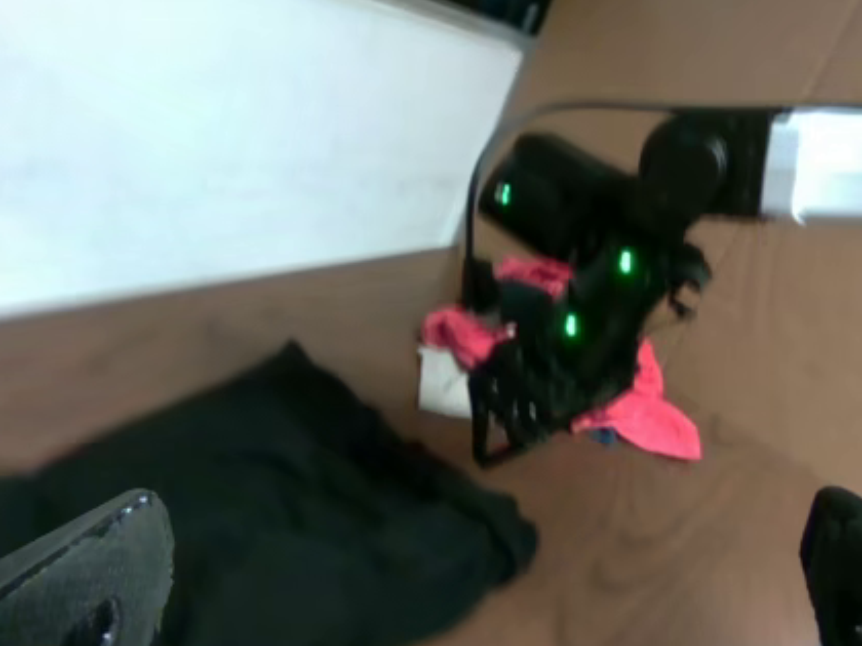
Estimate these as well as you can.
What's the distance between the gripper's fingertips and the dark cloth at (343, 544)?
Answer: My estimate: 43.5 cm.
